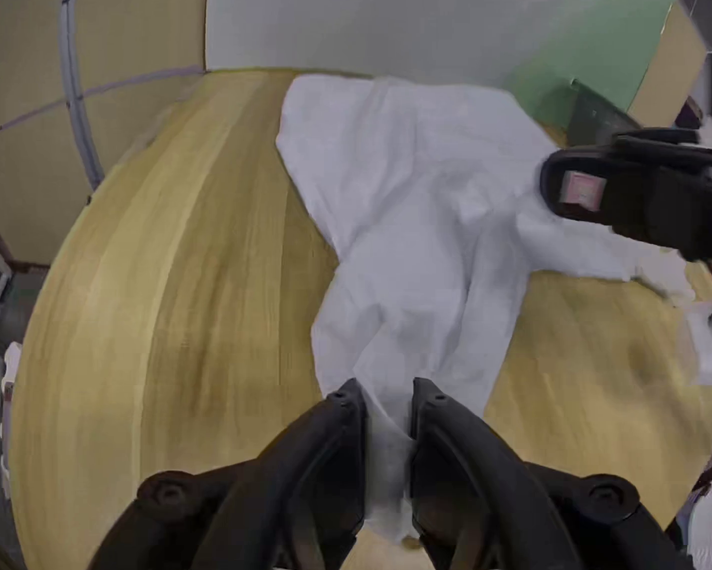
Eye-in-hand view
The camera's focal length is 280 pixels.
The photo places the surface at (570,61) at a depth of 15 inches.
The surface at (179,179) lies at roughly 9 inches from the camera.
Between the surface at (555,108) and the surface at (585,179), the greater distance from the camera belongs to the surface at (555,108).
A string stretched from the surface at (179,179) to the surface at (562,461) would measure 15 inches.
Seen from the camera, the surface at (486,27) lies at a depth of 14 inches.
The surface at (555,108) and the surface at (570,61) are 5 inches apart.
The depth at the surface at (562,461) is 5 inches.
